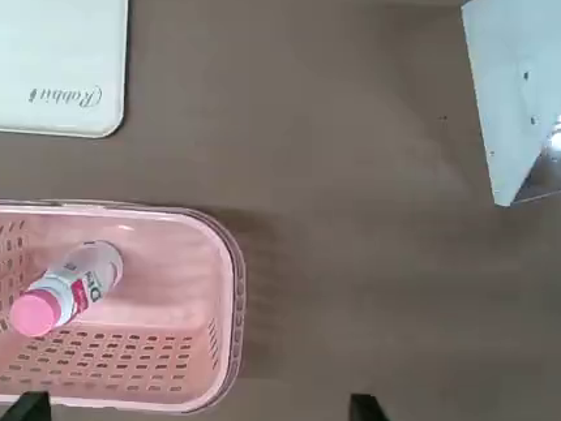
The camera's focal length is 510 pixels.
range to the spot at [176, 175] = 24.1 in
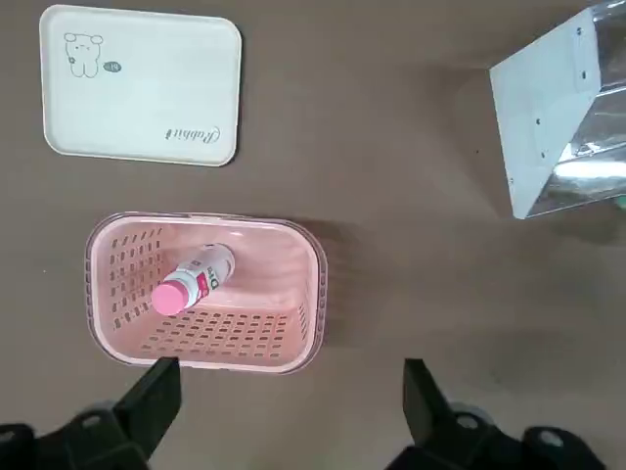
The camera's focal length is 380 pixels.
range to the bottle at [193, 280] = 18.4 in
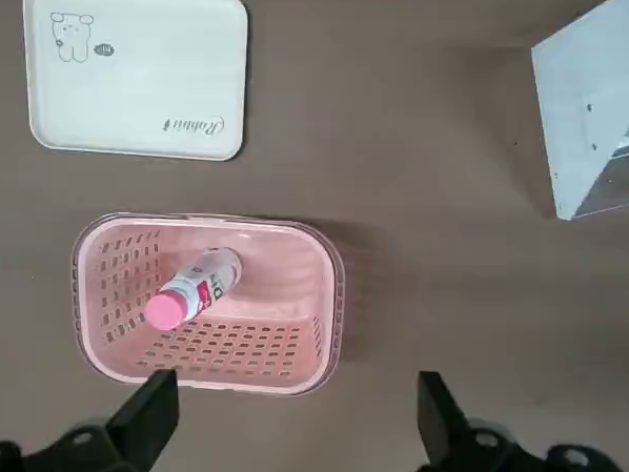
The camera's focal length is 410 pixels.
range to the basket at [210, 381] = 18.5 in
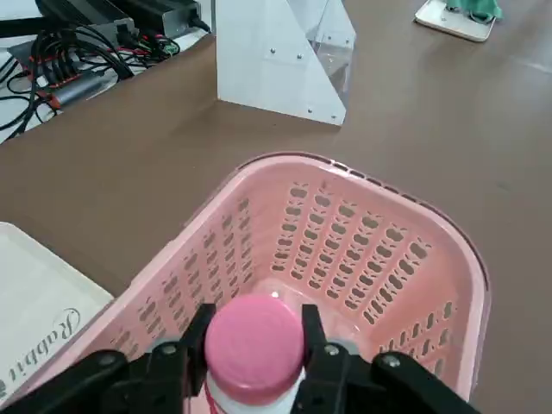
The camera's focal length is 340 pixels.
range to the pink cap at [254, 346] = 4.9 in
